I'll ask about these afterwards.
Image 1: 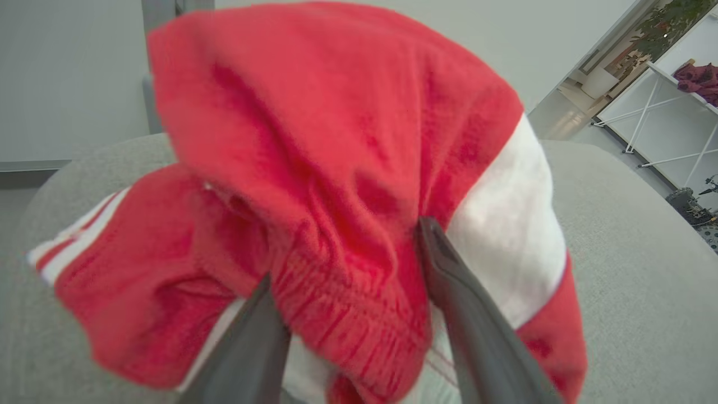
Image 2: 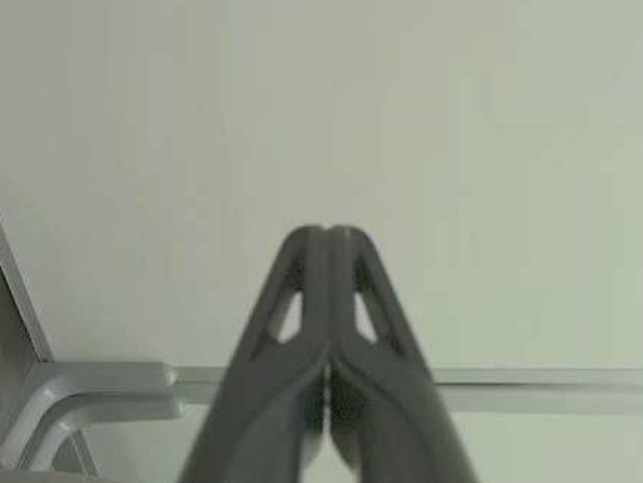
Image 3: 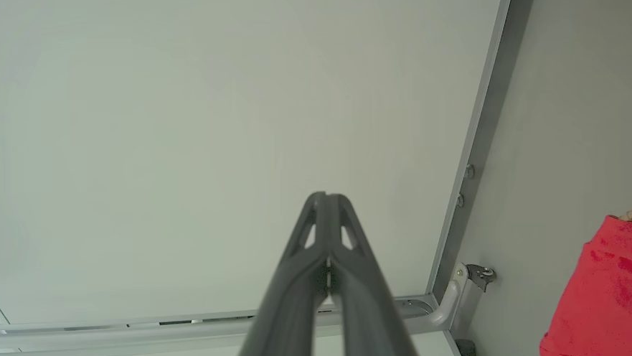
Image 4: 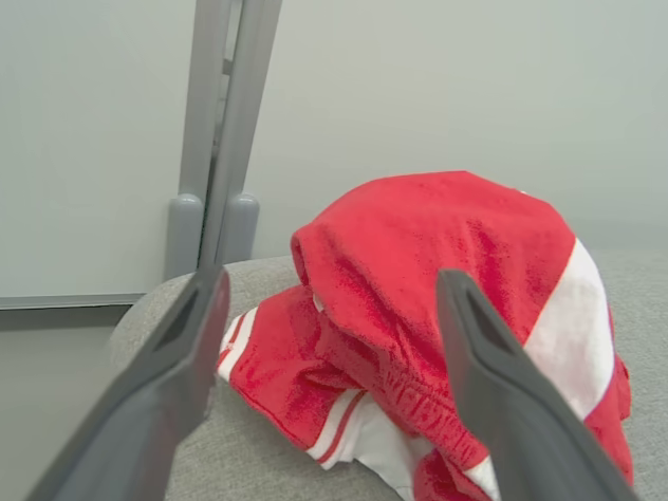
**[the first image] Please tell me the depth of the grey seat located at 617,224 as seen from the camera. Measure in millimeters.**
Around 324 millimeters.

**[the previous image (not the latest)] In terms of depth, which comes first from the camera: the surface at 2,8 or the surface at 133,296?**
The surface at 2,8 is closer to the camera.

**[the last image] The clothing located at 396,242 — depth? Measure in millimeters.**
It's 225 millimeters away.

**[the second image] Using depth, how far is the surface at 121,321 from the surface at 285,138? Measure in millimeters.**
About 350 millimeters, straight-line.

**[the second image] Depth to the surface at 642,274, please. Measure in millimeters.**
Depth: 851 millimeters.

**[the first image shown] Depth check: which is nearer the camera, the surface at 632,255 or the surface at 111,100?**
Closer: the surface at 632,255

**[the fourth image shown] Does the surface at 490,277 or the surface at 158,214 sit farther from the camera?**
The surface at 158,214, I'd say.

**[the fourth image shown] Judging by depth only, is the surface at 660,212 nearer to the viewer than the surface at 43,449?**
Nope.

